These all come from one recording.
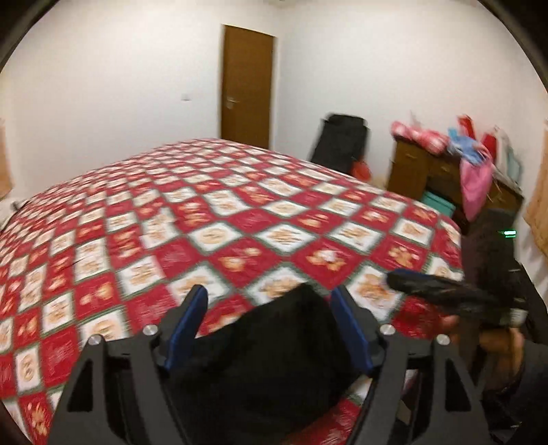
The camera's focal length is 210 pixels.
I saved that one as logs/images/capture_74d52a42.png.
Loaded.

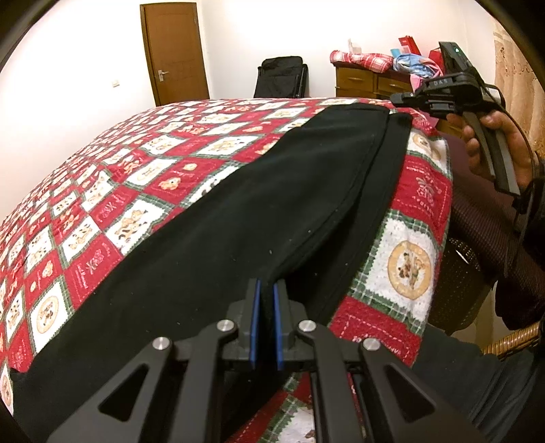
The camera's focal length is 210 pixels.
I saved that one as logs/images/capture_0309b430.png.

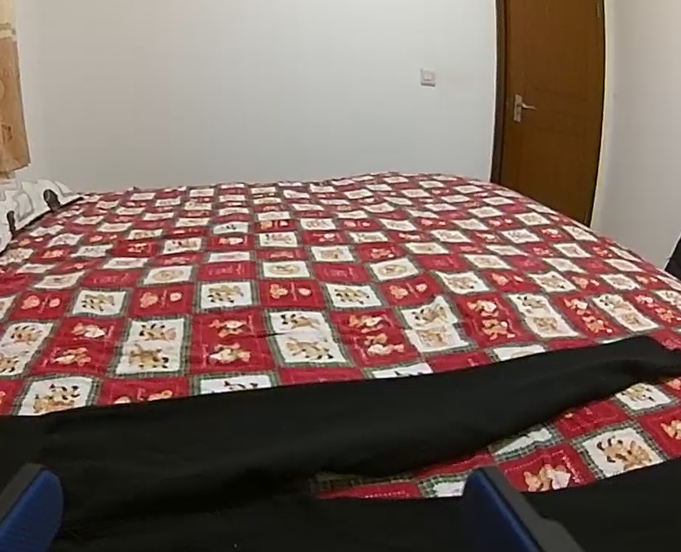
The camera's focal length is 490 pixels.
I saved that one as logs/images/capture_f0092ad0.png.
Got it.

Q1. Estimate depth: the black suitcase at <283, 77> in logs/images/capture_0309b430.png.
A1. 1.83 m

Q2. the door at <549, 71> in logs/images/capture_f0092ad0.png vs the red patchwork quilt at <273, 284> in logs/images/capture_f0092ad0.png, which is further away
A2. the door

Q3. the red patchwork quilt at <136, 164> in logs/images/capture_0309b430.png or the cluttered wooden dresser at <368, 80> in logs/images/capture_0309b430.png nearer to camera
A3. the red patchwork quilt

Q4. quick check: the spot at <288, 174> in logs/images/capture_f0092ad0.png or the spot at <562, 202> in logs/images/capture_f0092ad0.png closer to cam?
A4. the spot at <288, 174> in logs/images/capture_f0092ad0.png

